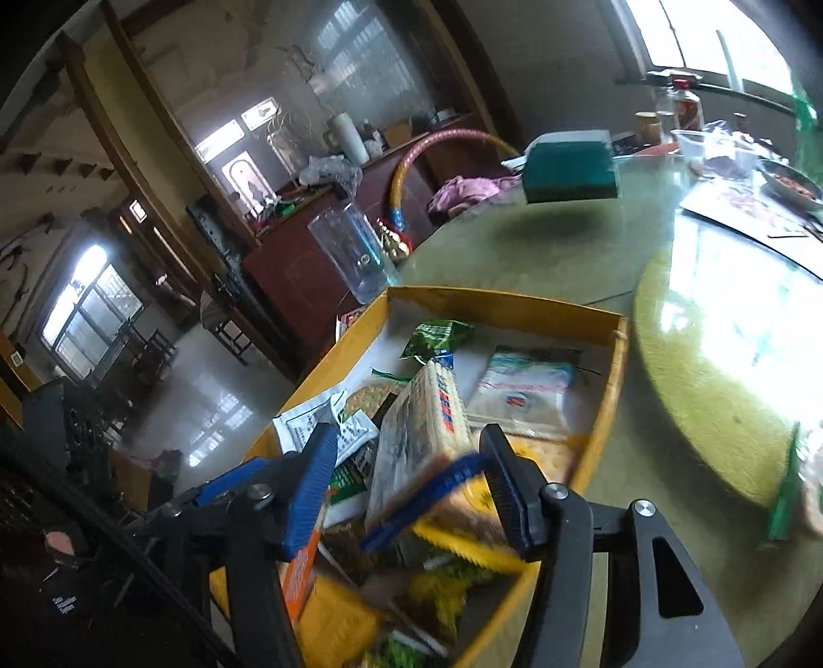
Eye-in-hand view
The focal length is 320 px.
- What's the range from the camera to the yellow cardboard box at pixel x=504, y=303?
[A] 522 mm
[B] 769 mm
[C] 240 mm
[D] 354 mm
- [C] 240 mm
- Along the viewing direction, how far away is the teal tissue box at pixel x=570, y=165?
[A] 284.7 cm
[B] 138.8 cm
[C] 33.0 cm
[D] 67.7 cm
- [C] 33.0 cm
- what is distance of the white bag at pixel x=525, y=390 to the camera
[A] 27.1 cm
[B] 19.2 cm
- [B] 19.2 cm
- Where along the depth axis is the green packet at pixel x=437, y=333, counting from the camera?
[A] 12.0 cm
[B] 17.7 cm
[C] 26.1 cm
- [C] 26.1 cm
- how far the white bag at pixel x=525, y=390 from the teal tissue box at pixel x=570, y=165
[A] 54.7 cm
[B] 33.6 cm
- [B] 33.6 cm
